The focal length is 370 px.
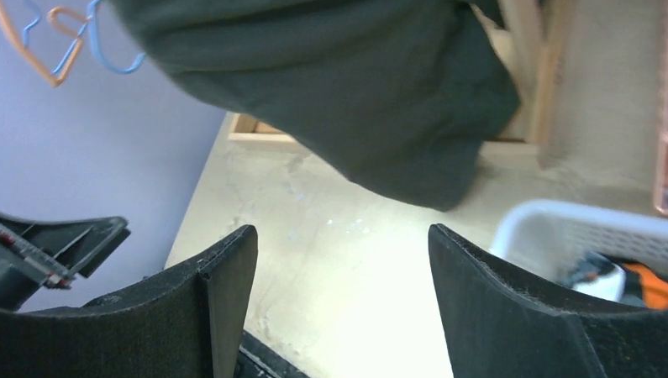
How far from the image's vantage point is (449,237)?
0.12 m

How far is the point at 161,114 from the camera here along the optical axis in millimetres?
807

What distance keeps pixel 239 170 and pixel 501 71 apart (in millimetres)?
532

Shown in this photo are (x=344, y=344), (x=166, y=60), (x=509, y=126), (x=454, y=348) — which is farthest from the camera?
(x=344, y=344)

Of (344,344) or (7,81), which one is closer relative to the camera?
(344,344)

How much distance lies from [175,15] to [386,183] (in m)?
0.26

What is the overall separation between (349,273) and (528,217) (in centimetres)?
28.5

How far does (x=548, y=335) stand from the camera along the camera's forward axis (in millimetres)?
59

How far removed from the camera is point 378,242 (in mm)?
535

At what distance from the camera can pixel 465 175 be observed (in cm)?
44.1

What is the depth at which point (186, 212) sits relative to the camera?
0.85 metres

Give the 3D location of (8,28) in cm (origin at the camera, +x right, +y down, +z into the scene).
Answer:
(-30.6, -15.1, 35.3)

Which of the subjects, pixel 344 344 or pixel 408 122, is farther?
pixel 344 344

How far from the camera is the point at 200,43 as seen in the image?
0.24 m

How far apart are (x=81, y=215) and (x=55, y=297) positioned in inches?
6.62

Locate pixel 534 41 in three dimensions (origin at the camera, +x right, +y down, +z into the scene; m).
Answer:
(0.218, -0.160, 0.386)

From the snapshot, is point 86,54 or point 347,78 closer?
point 347,78

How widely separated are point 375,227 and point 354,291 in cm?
10.0

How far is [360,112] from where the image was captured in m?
0.35

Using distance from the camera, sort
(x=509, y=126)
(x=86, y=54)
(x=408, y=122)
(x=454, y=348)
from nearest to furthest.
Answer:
(x=454, y=348), (x=408, y=122), (x=509, y=126), (x=86, y=54)

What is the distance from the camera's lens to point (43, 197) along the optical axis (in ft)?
2.23

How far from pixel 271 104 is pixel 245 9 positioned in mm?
76

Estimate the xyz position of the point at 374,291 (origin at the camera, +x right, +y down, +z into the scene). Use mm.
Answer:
(58, 146, 515)
